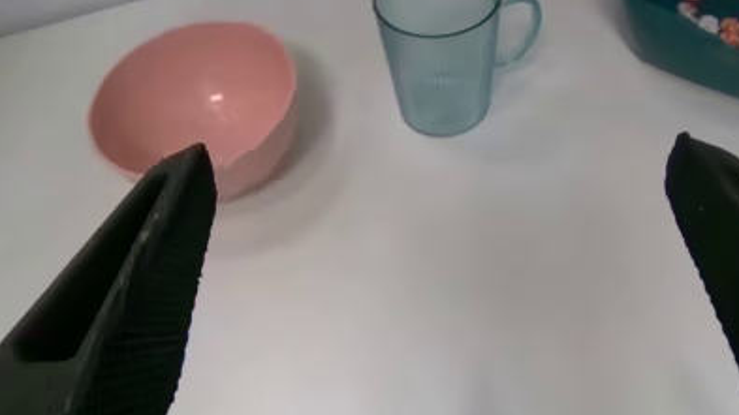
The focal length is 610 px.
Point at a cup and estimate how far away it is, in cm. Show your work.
Location: (442, 44)
Edge pixels: (379, 26), (492, 59)
Size in the image = sqrt((492 - 379)**2 + (59 - 26)**2) = 118 px
Real size ~ 8.0 cm
Distance from the camera = focal length * real size / size in the image = 610 * 8.0 / 118 = 41.4 cm
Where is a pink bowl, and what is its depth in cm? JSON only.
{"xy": [194, 100], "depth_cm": 49.1}
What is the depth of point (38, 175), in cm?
49.5
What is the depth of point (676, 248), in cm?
39.2
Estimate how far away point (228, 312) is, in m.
0.403
